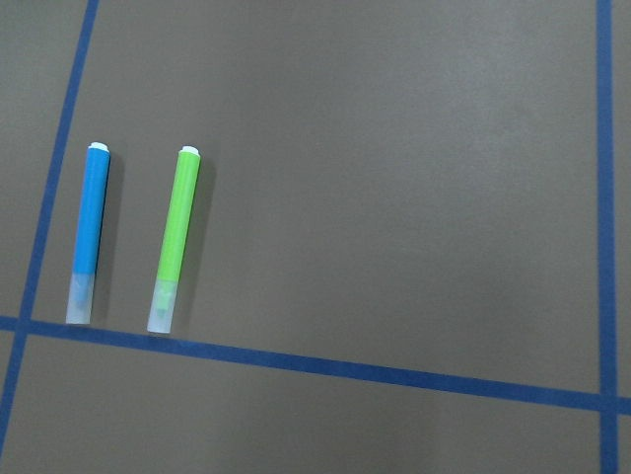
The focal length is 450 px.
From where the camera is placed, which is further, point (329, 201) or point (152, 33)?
point (152, 33)

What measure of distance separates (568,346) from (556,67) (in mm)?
190

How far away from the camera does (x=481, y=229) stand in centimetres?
30.3

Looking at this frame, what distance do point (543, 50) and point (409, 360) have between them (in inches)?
9.31

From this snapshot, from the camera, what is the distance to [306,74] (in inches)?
13.53

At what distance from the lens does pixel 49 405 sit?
12.51 inches

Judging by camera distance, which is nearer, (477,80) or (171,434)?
(171,434)

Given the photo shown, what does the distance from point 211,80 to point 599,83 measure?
280mm

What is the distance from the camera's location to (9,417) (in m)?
0.320

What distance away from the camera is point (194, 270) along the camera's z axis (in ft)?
1.062

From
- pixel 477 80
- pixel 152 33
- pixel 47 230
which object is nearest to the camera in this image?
pixel 477 80

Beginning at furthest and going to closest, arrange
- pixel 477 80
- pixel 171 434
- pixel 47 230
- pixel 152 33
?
pixel 152 33 > pixel 47 230 > pixel 477 80 > pixel 171 434

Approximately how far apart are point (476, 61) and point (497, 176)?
0.286ft

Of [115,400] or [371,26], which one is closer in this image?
[115,400]

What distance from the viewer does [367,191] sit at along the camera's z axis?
12.54 inches

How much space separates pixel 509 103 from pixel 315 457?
10.66 inches

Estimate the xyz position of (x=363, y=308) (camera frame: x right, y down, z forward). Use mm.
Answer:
(32, 49, 303)

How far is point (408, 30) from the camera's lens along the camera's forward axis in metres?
0.340

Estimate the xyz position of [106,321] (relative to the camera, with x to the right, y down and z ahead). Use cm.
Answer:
(-14.9, 6.1, 32.4)

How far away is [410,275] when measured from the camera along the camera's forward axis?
30.3 cm

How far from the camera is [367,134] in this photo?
32.7 cm

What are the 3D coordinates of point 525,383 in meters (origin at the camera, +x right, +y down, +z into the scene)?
(0.130, 0.091, 0.280)

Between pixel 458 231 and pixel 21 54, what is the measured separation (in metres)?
0.385
